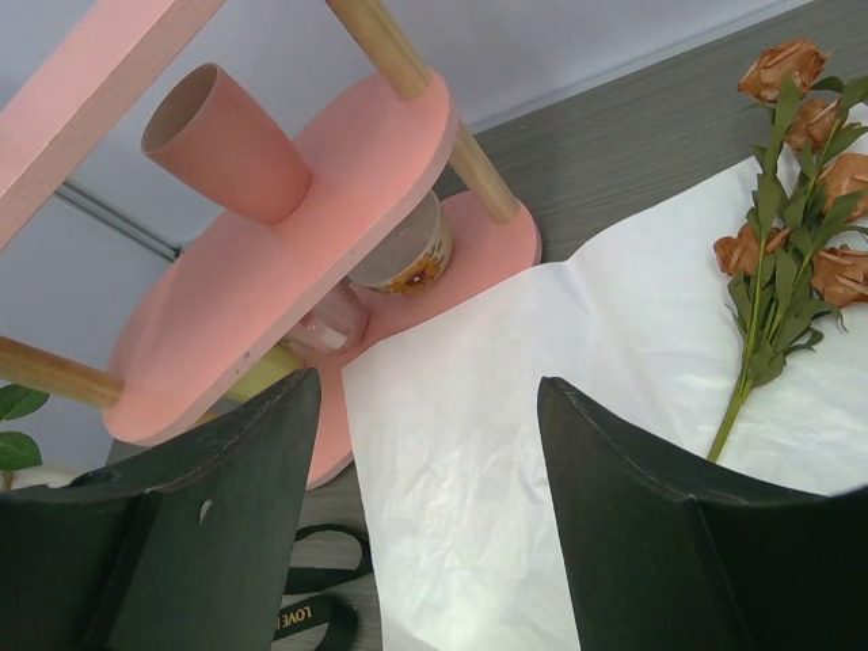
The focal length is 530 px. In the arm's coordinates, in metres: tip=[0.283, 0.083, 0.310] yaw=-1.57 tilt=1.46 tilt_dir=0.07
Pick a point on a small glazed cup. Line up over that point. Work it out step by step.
Small glazed cup: at (209, 134)
Going straight down, the gripper lands at: (655, 545)
Error right in the picture ≈ -0.169 m
Error up in the picture ≈ 0.222 m
Picture right, in the arm's axes = (cos(yaw), sin(yaw)) = (cos(-1.57), sin(-1.57)) = (0.001, -1.000)
Picture up, in the arm's axes = (-sin(yaw), cos(yaw)) = (1.000, 0.001)
Move = error right × picture right + error up × picture up = -0.169 × (0.001, -1.000) + 0.222 × (1.000, 0.001) = (0.222, 0.169) m
Goal = tip + move = (0.283, 0.083) + (0.222, 0.169) = (0.505, 0.252) m
Distance to move = √(0.222² + 0.169²) = 0.279 m
Lined up before the move (within 0.02 m)? 0.279 ≥ 0.02, so no
